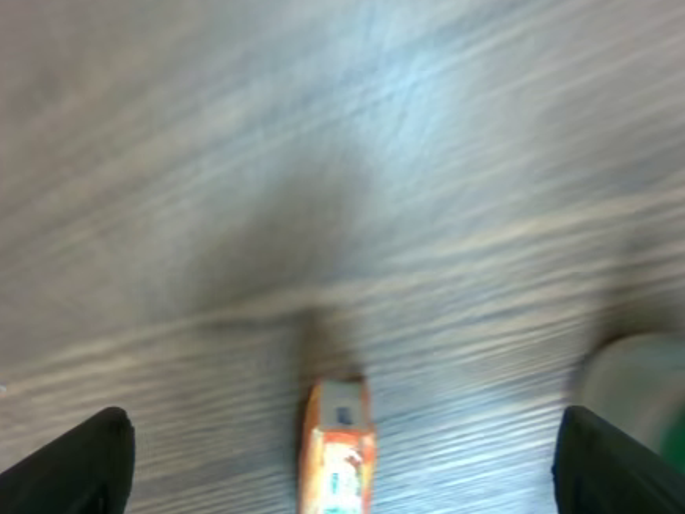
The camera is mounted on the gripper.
Along the camera's viewing axis, the spot at column 505, row 291 is 8.9 in out.
The spot at column 522, row 335 appears at a camera distance of 9.0 in.
From the lens, the spot at column 269, row 481 is about 9.4 in away.
The range from the camera to the spot at column 187, row 312 is 8.9 in.
In the real scene, the spot at column 269, row 481 and the spot at column 340, row 395 are separated by 2.5 in, point to point.
